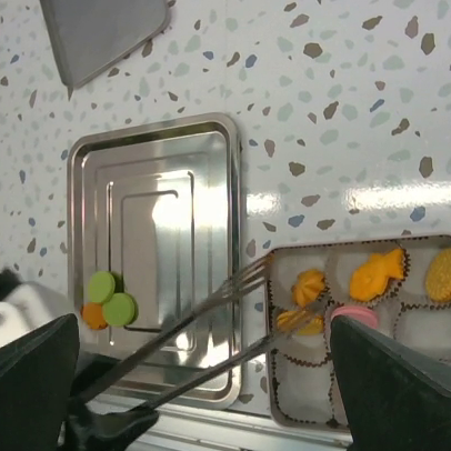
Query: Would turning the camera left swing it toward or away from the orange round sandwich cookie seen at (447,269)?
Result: away from
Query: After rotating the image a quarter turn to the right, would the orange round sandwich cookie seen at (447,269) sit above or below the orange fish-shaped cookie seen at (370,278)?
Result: below
